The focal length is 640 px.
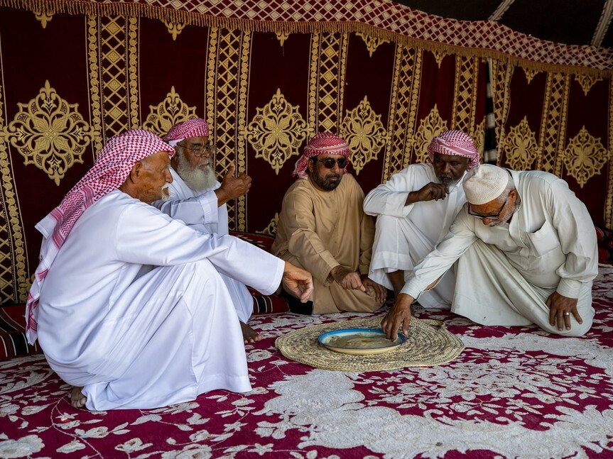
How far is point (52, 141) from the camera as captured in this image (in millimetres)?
4100

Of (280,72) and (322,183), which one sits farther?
(280,72)

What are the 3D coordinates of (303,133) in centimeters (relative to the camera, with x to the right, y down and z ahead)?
(-2, -74, 493)

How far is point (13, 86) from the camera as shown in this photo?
13.0ft

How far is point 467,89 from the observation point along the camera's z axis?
556 cm

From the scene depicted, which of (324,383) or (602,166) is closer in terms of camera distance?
(324,383)

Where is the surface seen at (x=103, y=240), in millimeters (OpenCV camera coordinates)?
(-696, 37, 2188)

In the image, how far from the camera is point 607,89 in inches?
246

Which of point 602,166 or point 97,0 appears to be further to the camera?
point 602,166

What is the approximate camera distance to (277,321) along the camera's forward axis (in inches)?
146

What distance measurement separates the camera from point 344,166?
4069mm

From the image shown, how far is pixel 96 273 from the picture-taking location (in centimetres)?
221

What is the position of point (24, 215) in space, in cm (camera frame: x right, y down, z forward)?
(-180, -9, 407)

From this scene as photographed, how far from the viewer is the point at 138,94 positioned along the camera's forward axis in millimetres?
4351

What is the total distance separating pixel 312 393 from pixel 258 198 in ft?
8.59

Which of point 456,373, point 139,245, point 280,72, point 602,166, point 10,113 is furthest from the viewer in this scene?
point 602,166

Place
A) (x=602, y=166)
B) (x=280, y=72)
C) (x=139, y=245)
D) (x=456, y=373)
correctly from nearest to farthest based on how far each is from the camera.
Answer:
(x=139, y=245)
(x=456, y=373)
(x=280, y=72)
(x=602, y=166)

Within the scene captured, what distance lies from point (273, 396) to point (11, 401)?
0.98 metres

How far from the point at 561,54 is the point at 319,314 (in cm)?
377

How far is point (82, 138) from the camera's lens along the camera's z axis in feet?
13.8

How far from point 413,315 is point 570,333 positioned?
2.91 feet

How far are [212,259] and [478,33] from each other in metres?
4.04

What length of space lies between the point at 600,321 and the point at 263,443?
7.72 ft
